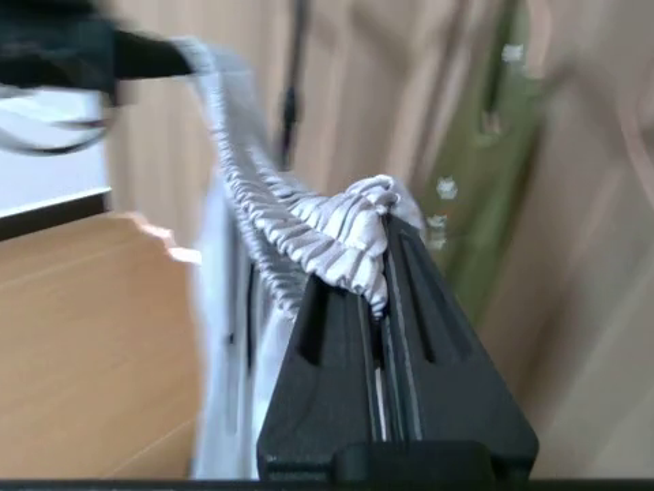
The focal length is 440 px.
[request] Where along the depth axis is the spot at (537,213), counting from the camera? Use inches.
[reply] Estimated at 27.4 inches.
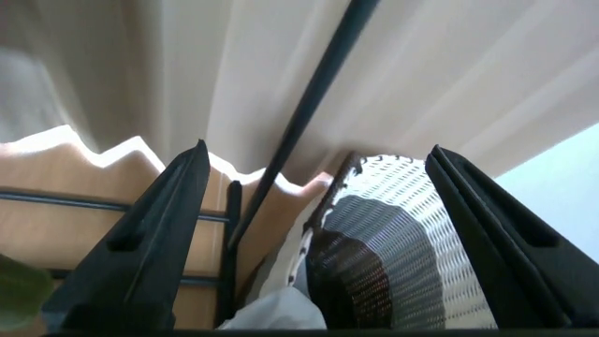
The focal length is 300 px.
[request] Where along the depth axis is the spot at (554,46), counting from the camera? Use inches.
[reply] Estimated at 21.7 inches.
